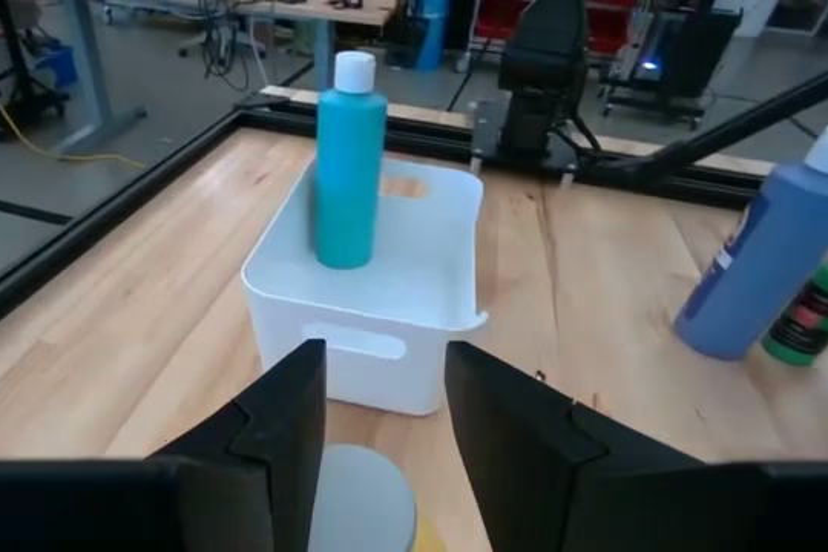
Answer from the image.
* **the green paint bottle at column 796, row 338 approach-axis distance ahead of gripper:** 23 centimeters
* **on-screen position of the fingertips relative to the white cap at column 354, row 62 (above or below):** below
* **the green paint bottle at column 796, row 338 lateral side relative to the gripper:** right
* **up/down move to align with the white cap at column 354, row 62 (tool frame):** 8 centimeters up
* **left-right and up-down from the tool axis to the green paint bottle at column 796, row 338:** 32 centimeters right, 11 centimeters down
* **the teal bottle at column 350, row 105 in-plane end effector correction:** 1 centimeter left and 5 centimeters up
